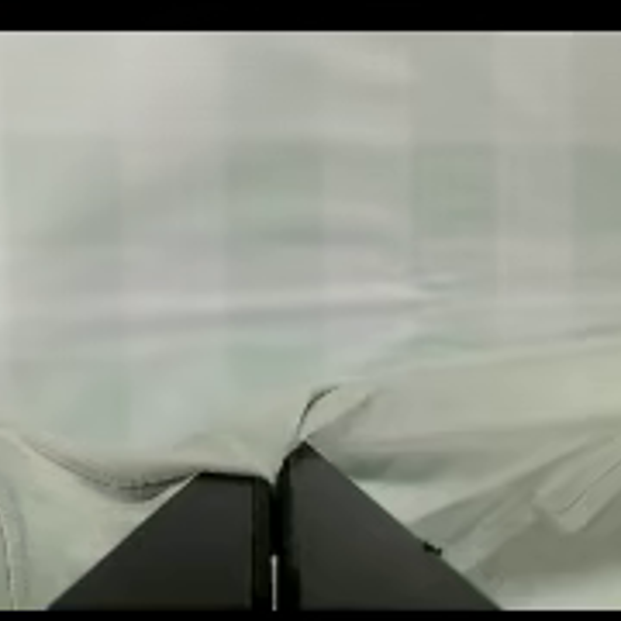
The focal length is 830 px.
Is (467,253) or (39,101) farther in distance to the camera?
(467,253)

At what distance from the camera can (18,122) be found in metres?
0.278

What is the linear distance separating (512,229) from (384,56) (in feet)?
0.286

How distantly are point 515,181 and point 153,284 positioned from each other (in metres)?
0.155

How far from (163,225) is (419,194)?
102 mm

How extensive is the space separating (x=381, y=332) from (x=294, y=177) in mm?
69

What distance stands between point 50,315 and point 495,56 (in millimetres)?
202

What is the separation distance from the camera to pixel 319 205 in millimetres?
316

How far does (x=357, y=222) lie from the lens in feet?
1.054

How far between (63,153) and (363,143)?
0.368ft

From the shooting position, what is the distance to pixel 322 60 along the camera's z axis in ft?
1.032

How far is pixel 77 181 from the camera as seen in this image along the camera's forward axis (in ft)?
0.935

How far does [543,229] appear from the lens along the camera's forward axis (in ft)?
1.150

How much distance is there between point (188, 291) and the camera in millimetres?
299

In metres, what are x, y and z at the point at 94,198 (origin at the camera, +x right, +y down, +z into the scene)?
(-0.075, -0.039, 0.287)

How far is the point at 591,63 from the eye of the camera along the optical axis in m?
0.356

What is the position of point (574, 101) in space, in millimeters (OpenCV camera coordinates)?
(110, -87, 353)

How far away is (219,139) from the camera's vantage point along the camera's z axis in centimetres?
30.2

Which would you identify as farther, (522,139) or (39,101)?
(522,139)

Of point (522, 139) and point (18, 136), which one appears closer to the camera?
point (18, 136)

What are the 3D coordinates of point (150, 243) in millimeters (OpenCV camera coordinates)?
(-57, -24, 294)
